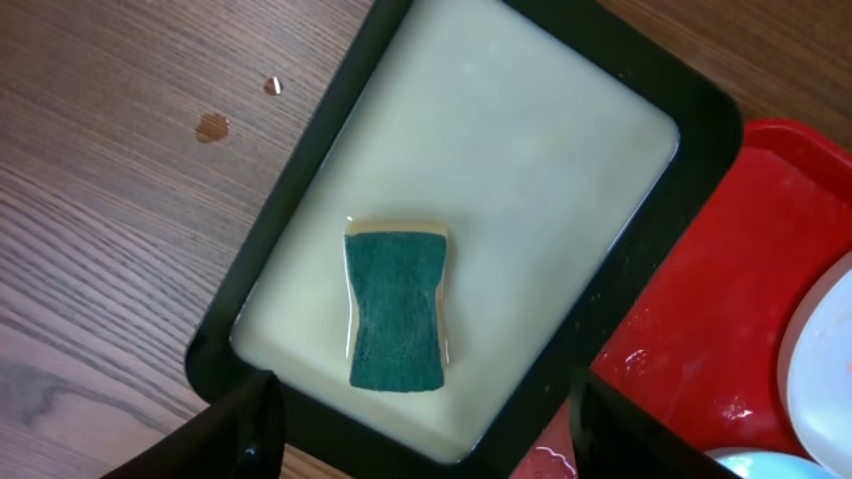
To place the white plate at (x=815, y=358) at the red tray at (x=687, y=357), the robot would have to move it horizontally to the left in the image.
Direction to move the gripper sideways, toward the sponge at (x=394, y=248): left.
Toward the red tray at (x=687, y=357), the sponge at (x=394, y=248) must move in the image in this vertical direction: down.
Along the image's vertical axis, the white plate at (x=815, y=358) is displaced from the sponge at (x=394, y=248) in this direction: down.
